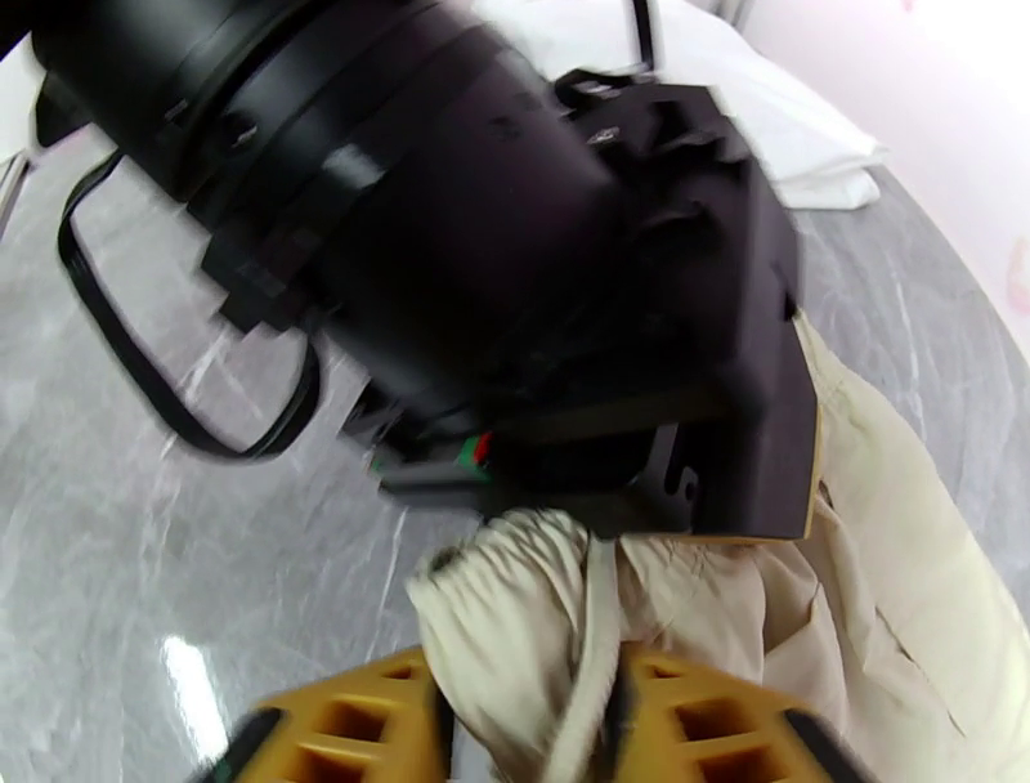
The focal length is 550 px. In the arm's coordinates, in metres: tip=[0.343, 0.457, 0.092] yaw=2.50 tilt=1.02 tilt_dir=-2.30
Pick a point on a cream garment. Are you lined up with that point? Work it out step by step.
Cream garment: pixel (885, 621)
Spot straight below the gripper: (543, 665)
Error right in the picture ≈ 0.144 m
Error up in the picture ≈ 0.003 m
Picture right, in the arm's axes = (cos(yaw), sin(yaw)) = (cos(2.50), sin(2.50)) = (-0.801, 0.598)
Picture up, in the arm's axes = (-sin(yaw), cos(yaw)) = (-0.598, -0.801)
Move = error right * picture right + error up * picture up = 0.144 * (-0.801, 0.598) + 0.003 * (-0.598, -0.801) = (-0.117, 0.084) m
Goal = tip + move = (0.343, 0.457) + (-0.117, 0.084) = (0.226, 0.541) m
Distance to move = sqrt((-0.117)^2 + 0.084^2) = 0.144 m
Lined up (within 0.02 m)? 0.144 >= 0.02, so no
